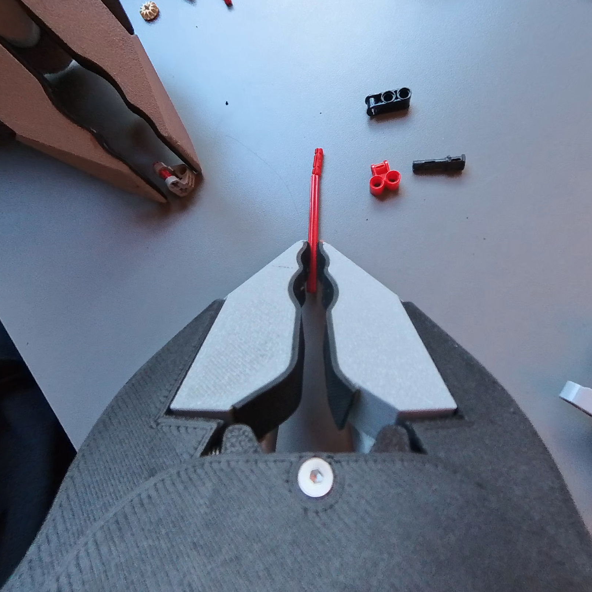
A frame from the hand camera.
Q1. distance camera the spot at [314, 269]
I need it in mm.
A1. 126

Q2. In this picture, how far from the camera is the spot at [415, 423]? I need it in mm.
A2. 64

Q3. Please report the distance between the lens and the spot at [412, 266]. I need it in mm.
A3. 141

